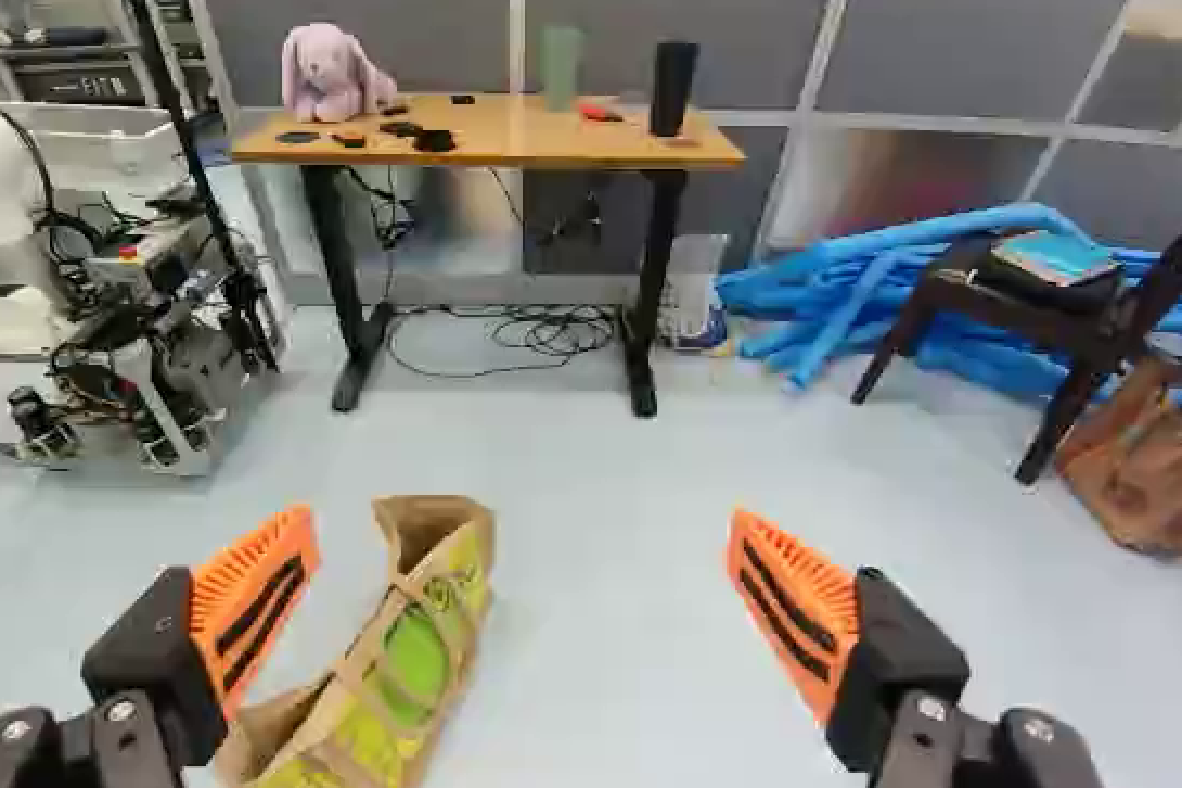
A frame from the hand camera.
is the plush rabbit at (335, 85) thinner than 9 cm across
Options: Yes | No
No
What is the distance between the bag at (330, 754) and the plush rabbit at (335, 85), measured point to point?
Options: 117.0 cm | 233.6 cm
117.0 cm
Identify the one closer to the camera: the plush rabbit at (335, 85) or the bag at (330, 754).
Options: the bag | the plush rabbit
the bag
